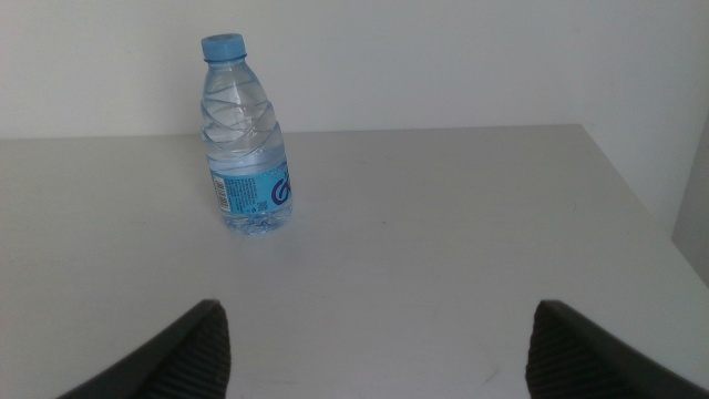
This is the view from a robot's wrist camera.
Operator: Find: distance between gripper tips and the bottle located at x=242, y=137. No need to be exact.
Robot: approx. 29 centimetres
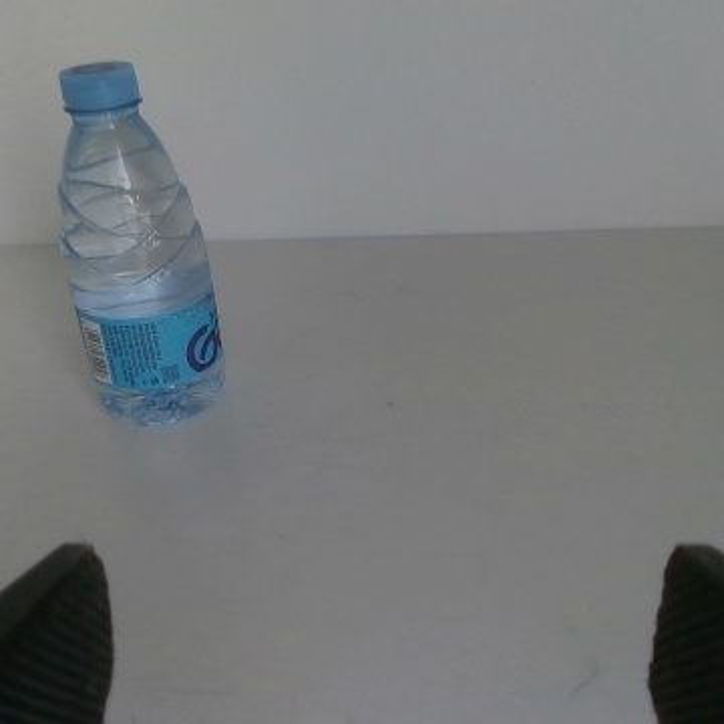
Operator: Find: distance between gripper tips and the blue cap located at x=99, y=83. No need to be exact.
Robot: approx. 30 centimetres
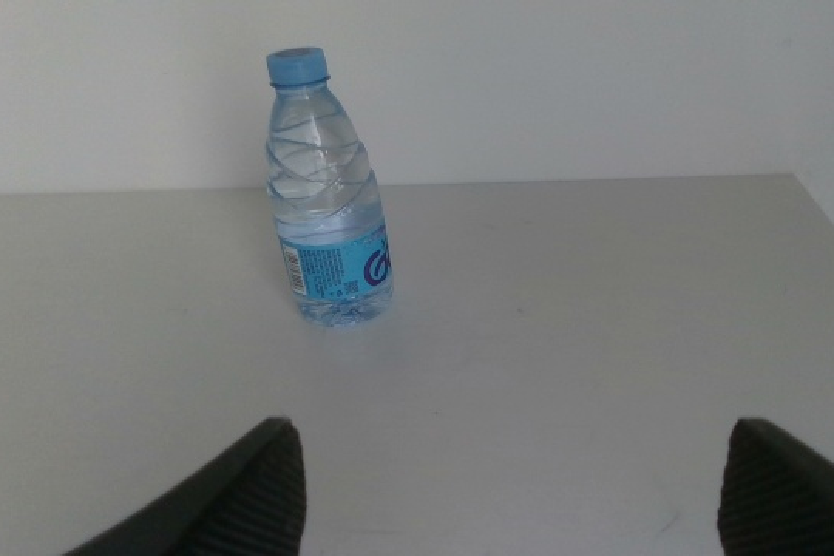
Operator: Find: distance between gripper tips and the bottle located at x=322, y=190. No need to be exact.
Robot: approx. 29 centimetres
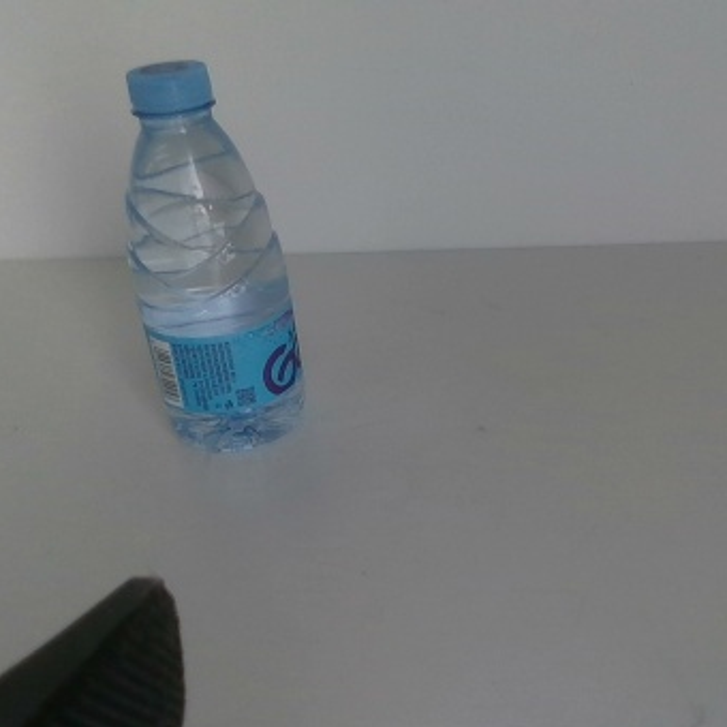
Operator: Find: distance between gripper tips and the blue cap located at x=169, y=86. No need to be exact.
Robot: approx. 29 centimetres
